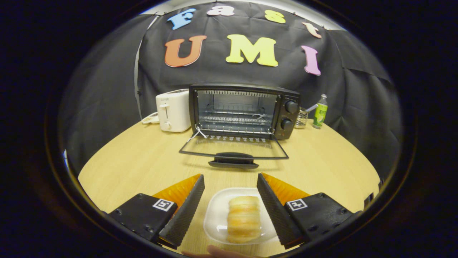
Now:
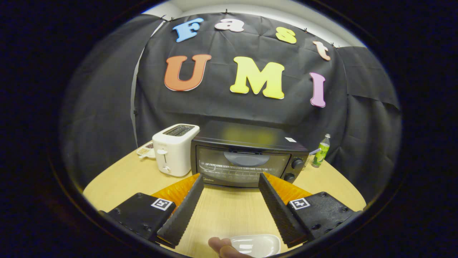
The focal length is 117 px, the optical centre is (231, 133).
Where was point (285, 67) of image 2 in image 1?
[276, 41]
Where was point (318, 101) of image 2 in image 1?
[313, 69]
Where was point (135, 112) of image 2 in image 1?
[139, 92]
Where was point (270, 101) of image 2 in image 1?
[265, 69]
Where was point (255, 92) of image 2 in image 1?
[250, 61]
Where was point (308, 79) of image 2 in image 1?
[300, 50]
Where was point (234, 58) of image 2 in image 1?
[228, 36]
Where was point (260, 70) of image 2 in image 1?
[253, 43]
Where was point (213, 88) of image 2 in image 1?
[210, 61]
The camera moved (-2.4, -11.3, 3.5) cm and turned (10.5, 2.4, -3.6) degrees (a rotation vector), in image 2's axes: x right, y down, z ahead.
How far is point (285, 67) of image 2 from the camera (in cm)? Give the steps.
Match in image 1: (276, 41)
Lens distortion: too large to triangulate
Depth ≈ 66.5 cm
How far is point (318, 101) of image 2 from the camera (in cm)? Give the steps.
Match in image 1: (313, 69)
Lens distortion: too large to triangulate
Depth ≈ 65.6 cm
